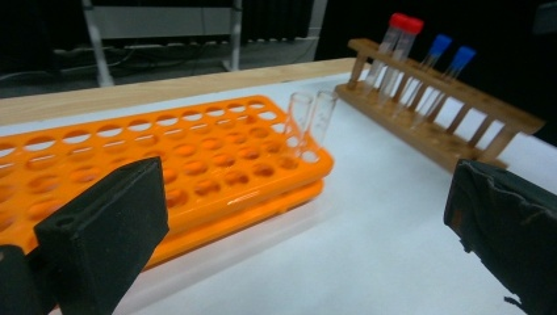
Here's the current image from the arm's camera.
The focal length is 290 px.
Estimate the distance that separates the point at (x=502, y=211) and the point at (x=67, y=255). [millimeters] It comes to 94 mm.
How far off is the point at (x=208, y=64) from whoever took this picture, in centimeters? About 191.2 cm from the camera.
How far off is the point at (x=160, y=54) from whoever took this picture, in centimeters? 191.9 cm from the camera.
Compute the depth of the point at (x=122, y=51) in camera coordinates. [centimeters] The camera is 183.8 cm from the point at (x=122, y=51).
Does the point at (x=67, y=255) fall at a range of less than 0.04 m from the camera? no
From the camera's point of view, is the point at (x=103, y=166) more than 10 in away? no
